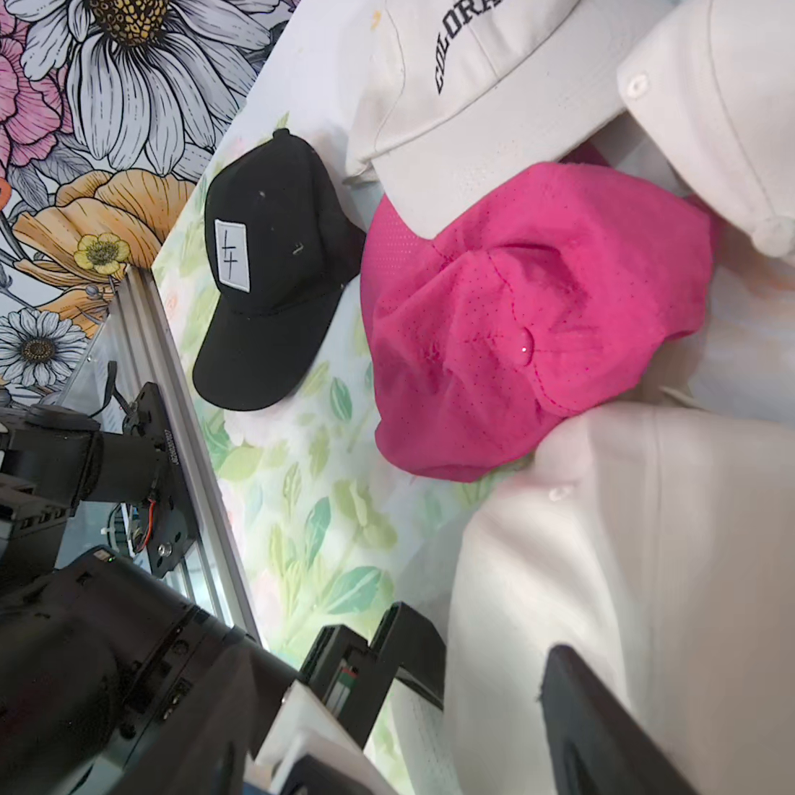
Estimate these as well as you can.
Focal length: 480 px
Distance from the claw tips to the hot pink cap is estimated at 150 millimetres.
